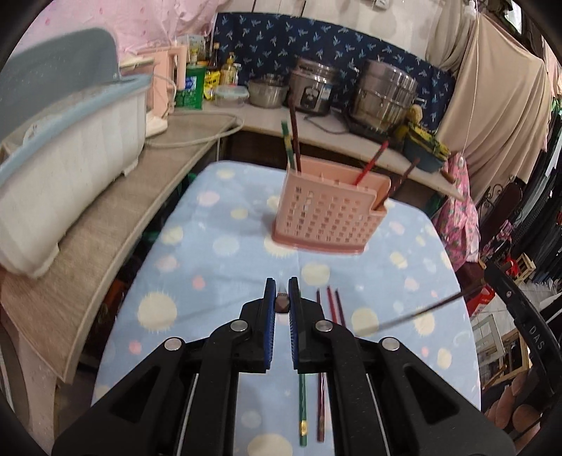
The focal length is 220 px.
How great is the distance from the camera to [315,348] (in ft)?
0.223

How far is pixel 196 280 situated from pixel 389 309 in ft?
1.071

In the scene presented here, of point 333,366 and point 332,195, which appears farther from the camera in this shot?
point 332,195

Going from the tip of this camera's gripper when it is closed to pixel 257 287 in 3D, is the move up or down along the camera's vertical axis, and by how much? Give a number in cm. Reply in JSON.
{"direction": "down", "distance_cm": 5.5}

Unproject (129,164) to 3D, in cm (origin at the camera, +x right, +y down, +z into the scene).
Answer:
(-29.8, -12.4, 33.2)

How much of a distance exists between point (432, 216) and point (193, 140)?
1139 millimetres

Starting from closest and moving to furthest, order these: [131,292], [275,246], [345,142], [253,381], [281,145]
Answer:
1. [253,381]
2. [131,292]
3. [275,246]
4. [345,142]
5. [281,145]

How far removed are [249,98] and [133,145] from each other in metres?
0.697

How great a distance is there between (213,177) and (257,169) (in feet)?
0.395

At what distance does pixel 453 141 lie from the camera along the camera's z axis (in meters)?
0.929

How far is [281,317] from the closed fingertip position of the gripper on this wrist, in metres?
0.188

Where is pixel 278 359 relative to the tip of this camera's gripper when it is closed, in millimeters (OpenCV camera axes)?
(-4, 139, 117)

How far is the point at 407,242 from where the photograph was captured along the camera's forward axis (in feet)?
1.518

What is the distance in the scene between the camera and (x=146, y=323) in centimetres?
23.6

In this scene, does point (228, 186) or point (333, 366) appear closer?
point (333, 366)

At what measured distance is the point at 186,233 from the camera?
0.358 metres

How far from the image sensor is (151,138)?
0.456 meters

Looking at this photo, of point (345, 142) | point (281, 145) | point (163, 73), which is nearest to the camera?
point (163, 73)

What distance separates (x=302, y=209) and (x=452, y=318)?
401 millimetres

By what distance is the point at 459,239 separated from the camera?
0.866m

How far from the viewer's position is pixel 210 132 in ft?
1.711

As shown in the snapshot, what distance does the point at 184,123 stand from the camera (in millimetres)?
546

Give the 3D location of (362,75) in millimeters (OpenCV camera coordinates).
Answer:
(354, -670, 726)

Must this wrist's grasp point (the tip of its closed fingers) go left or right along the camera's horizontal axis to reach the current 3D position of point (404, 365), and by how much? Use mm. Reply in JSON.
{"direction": "right", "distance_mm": 38}

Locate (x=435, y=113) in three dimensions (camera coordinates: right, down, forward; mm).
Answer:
(890, -662, 888)

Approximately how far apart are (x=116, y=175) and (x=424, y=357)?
643 millimetres

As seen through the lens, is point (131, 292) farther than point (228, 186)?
No
